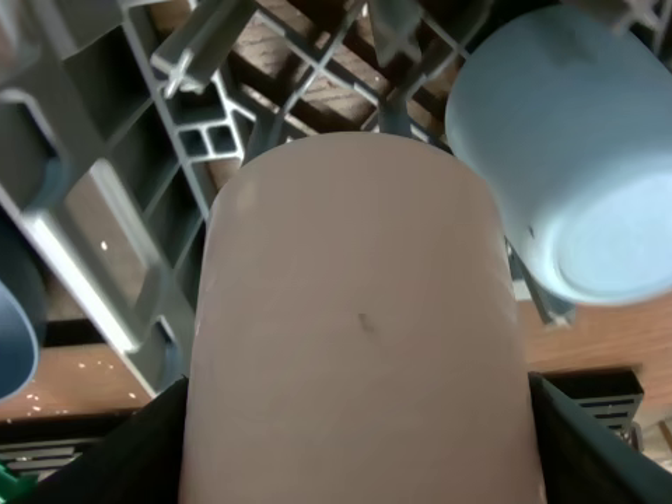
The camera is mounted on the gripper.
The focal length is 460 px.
what depth is the spot at <261, 378> at
7.2 centimetres

The spot at <44, 426>: less than 100 centimetres from camera?
Yes

What depth would a depth sensor at the camera report for the spot at <410, 105>?
20.5 centimetres

For this image, determine the depth of the spot at <133, 184>.
18.3 centimetres

